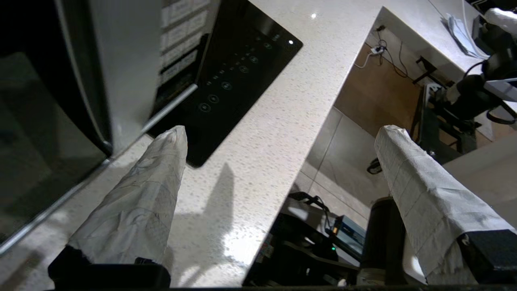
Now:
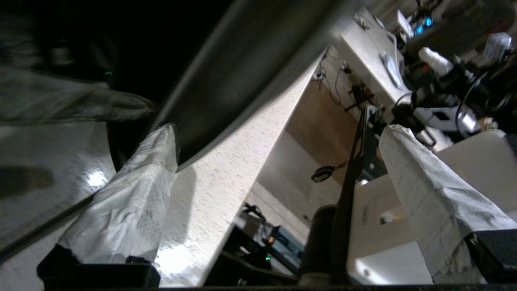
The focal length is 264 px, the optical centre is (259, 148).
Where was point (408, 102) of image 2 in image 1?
[479, 73]
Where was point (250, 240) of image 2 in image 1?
[314, 231]
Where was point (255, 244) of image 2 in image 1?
[319, 235]
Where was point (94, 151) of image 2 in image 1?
hidden
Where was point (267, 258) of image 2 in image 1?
[333, 249]
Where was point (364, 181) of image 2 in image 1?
hidden
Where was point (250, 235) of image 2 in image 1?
[313, 226]
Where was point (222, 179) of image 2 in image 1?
[258, 189]
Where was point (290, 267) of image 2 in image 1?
[357, 257]
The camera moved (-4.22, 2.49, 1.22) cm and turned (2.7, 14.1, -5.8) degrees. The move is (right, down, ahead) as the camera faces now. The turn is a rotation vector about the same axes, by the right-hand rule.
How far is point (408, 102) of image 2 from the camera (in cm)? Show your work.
Match in image 1: (479, 73)
Lens distortion: small
Without the rotation = (479, 73) rotated by (-2.7, -14.1, 5.8) degrees = (389, 112)
Shift in x = 389 - 408 = -19 px
Pixels from centre = 389 - 259 = 130 px
Depth = (focal length × move right - pixels from centre × move ahead) / shift = (264 × (-4.22) - 130 × 1.22) / (-19) = (-1114.08 - 158.6) / (-19) = -1272.68 / (-19) = 67.0 cm
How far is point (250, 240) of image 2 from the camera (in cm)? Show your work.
Match in image 1: (314, 231)
Lens distortion: small
Without the rotation = (314, 231) rotated by (-2.7, -14.1, 5.8) degrees = (239, 245)
Shift in x = 239 - 250 = -11 px
Pixels from centre = 239 - 259 = -20 px
Depth = (focal length × move right - pixels from centre × move ahead) / shift = (264 × (-4.22) - (-20) × 1.22) / (-11) = (-1114.08 - (-24.4)) / (-11) = -1089.68 / (-11) = 99.1 cm
